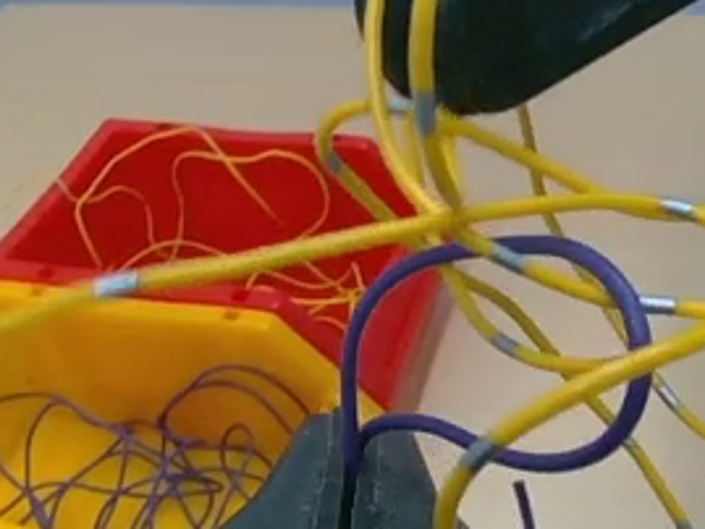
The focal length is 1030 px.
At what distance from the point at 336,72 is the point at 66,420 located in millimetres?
318

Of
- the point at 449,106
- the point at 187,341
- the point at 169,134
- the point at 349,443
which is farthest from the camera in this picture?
the point at 169,134

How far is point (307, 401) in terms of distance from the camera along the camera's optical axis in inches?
16.01

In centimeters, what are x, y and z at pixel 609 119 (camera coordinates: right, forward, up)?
(15.2, 60.3, 8.5)

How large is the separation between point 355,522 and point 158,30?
70.2cm

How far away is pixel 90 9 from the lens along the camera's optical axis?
2.624 ft

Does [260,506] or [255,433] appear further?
[255,433]

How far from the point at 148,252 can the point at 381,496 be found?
439 millimetres

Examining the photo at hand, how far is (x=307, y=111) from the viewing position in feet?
2.132

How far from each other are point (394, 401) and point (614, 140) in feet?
0.797

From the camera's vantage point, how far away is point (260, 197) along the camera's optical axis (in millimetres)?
506

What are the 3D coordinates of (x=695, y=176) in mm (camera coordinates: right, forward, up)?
(187, 552, 47)

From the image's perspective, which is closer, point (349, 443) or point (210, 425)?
point (349, 443)

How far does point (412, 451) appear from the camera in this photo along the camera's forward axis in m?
0.124

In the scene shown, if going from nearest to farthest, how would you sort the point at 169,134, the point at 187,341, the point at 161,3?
the point at 187,341 → the point at 169,134 → the point at 161,3

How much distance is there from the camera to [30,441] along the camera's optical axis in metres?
0.454

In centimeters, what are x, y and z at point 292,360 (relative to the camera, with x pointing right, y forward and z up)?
(-2.3, 39.6, -3.7)

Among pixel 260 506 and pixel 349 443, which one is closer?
pixel 260 506

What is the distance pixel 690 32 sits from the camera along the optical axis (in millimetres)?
665

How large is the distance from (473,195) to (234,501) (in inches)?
8.92

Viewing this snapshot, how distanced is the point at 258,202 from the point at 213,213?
1.06 inches

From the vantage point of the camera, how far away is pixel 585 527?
39.5 centimetres

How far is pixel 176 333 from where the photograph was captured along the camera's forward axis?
408mm
